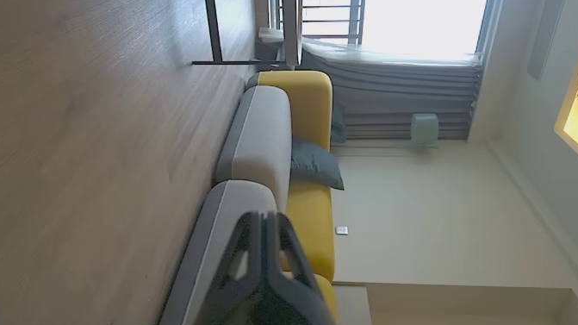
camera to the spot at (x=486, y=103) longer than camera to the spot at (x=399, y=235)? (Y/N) Y
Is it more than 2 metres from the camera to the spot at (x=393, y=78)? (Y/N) Y
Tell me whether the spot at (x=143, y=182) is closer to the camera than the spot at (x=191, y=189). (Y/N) Y
